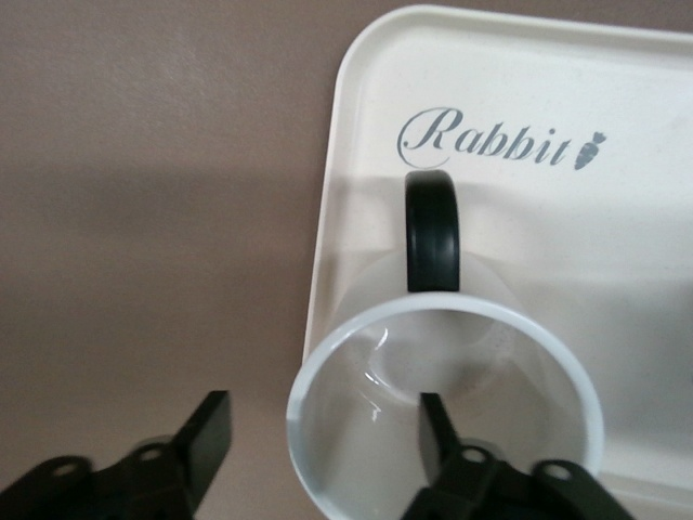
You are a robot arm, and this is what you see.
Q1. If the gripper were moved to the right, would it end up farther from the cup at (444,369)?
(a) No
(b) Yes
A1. a

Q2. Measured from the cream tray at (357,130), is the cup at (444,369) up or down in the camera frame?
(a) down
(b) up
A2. a

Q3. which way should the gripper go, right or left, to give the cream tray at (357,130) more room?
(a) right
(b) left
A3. b

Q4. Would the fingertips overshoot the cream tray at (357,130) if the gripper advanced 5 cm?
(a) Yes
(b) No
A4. a

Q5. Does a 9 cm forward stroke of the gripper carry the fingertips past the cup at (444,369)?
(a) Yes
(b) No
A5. a

